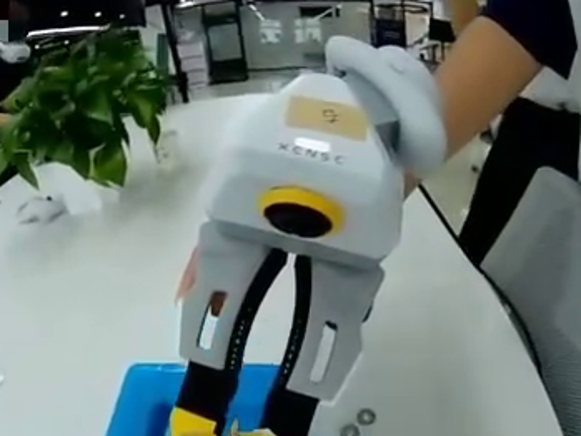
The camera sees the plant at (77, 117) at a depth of 46.3 cm.
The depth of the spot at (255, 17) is 573.6 cm.
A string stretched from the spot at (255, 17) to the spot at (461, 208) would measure 535.0 cm.
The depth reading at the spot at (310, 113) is 10.9 cm.
